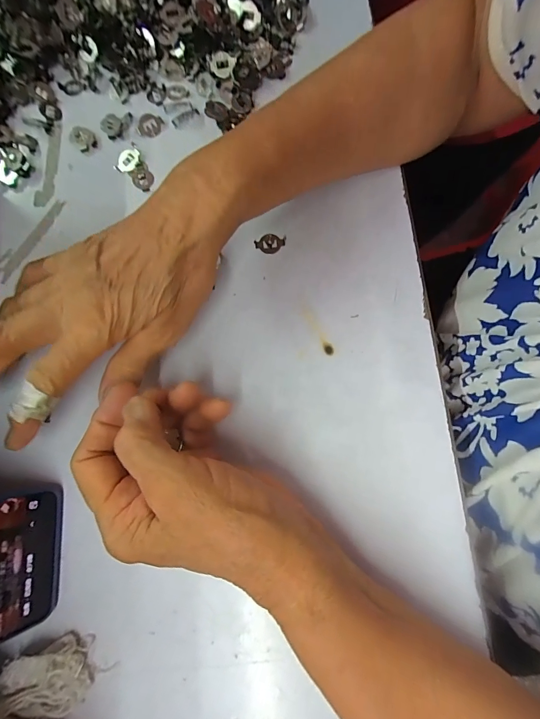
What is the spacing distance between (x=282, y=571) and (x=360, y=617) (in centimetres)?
4.5

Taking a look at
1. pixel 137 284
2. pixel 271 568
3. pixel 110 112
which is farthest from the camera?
pixel 110 112

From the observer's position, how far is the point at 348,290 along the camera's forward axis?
0.866ft

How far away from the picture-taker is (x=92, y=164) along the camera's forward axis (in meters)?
0.288

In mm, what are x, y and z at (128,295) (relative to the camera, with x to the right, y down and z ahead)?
(-76, -34, 195)

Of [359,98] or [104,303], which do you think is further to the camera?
[359,98]

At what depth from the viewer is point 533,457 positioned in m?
0.209

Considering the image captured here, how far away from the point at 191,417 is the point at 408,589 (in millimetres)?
170

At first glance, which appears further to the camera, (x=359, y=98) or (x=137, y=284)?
(x=359, y=98)

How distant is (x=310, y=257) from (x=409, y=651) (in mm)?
238

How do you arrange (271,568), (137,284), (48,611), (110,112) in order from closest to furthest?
(271,568) < (137,284) < (48,611) < (110,112)

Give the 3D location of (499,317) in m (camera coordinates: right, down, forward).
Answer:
(0.163, -0.030, 0.258)

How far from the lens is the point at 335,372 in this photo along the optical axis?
0.252 meters

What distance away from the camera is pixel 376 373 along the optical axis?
25.1 centimetres

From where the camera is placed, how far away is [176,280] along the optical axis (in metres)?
0.199

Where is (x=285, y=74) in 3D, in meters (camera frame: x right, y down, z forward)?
(0.013, -0.236, 0.301)

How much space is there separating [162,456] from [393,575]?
0.166 meters

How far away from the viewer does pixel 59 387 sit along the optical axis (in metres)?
0.202

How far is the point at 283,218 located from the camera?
274 millimetres

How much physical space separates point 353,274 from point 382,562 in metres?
0.193

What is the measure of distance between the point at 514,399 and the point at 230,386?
0.181m

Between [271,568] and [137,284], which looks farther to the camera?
[137,284]

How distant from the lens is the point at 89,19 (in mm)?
289
